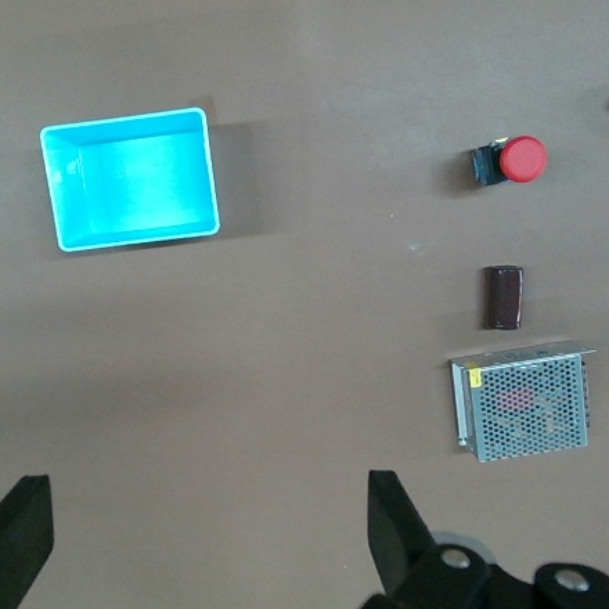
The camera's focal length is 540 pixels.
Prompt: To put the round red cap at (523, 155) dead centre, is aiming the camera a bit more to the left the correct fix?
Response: no

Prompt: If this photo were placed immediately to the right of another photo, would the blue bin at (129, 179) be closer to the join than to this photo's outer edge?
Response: yes

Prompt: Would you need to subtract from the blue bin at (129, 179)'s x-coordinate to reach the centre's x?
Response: no

